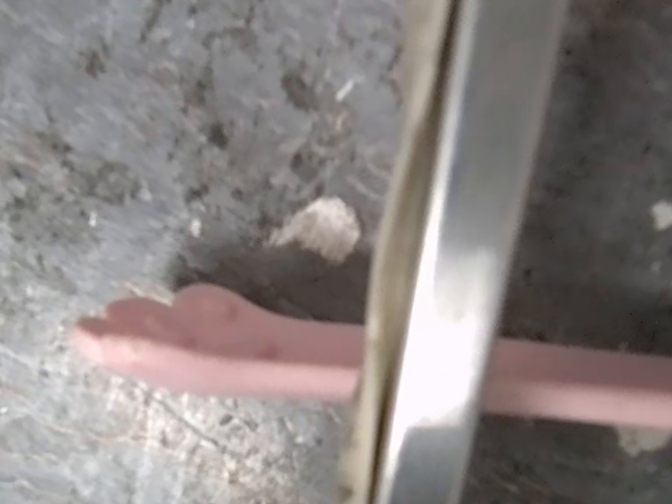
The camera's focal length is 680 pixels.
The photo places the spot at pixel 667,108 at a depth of 8.8 cm.
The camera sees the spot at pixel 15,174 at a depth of 10.3 cm.
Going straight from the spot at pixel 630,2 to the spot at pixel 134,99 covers 6.5 cm.
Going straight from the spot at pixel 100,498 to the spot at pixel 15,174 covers 4.8 cm.
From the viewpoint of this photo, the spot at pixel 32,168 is 10.3 cm away.
